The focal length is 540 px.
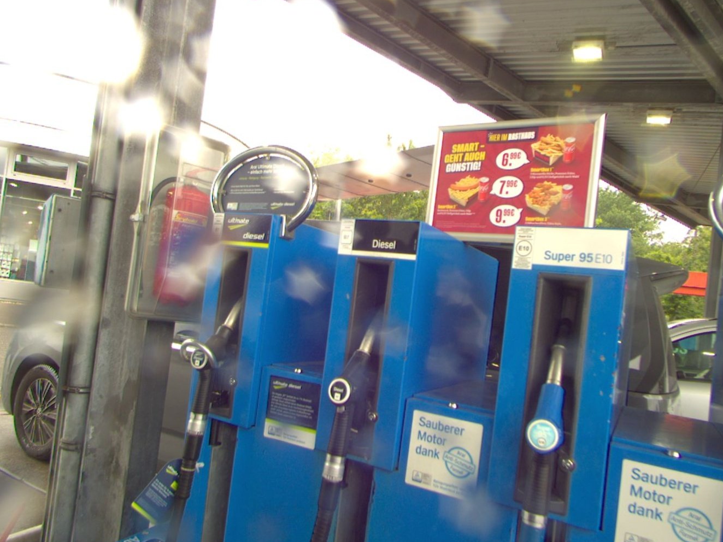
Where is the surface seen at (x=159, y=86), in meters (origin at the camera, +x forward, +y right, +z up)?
(1.98, -0.74, 0.65)

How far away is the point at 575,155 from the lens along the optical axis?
126 cm

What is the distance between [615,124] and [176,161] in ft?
4.53

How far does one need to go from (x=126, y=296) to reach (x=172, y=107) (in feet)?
2.23

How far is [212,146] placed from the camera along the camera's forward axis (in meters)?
1.91

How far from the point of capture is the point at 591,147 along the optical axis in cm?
119

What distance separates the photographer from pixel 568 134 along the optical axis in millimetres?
1229

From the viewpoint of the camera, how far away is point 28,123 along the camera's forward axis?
12.7 metres

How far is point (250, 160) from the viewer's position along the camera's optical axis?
4.96ft

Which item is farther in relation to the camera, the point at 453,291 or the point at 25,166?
the point at 25,166

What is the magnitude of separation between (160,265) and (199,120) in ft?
1.93

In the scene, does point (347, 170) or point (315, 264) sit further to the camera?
point (347, 170)

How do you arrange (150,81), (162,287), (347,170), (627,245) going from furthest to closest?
(347,170)
(150,81)
(162,287)
(627,245)

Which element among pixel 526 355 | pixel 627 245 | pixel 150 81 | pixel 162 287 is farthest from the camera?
pixel 526 355

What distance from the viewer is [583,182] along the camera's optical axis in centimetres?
128

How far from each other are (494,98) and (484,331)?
639 mm

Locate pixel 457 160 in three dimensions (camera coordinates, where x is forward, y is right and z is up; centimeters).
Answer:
(131, 23, 25)

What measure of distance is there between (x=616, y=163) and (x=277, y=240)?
0.82 m

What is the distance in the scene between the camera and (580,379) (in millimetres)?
2223

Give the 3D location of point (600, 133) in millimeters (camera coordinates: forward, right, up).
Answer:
(1335, 576, 319)

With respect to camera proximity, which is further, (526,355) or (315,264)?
(526,355)

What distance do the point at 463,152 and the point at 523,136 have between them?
0.53 feet

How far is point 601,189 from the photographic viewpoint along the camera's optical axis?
109 centimetres
